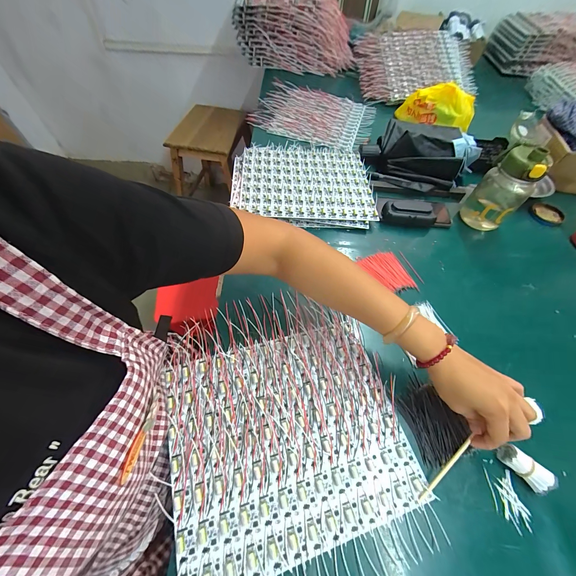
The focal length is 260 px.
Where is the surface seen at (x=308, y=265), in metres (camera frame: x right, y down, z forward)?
(0.025, -0.028, 0.315)

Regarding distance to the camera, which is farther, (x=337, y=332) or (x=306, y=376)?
(x=337, y=332)

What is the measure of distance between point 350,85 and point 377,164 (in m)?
0.451

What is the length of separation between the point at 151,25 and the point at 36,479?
144.5 centimetres

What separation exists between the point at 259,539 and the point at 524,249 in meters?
0.663

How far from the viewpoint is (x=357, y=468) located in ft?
1.041

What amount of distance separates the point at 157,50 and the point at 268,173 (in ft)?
3.252

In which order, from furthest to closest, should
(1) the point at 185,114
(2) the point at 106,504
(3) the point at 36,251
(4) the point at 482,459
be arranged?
(1) the point at 185,114 > (4) the point at 482,459 > (2) the point at 106,504 > (3) the point at 36,251

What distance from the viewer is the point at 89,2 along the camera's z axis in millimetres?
943

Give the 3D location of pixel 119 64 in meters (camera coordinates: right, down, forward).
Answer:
(-0.730, -0.969, 1.114)

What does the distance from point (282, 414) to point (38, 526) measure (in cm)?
23.3

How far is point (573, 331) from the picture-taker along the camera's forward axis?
17.03 inches

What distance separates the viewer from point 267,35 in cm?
87.5

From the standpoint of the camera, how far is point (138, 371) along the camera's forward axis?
0.221 meters

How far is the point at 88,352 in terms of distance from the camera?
0.646ft

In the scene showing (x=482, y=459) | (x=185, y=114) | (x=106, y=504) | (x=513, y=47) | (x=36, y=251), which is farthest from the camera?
(x=185, y=114)

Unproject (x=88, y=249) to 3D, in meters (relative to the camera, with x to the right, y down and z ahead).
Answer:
(-0.139, -0.027, 0.178)

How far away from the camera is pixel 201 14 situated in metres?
0.938

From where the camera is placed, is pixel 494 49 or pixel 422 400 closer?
pixel 422 400

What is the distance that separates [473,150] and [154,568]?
936mm

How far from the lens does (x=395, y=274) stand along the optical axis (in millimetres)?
469

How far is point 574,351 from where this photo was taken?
1.354 ft

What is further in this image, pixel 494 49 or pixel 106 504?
pixel 494 49
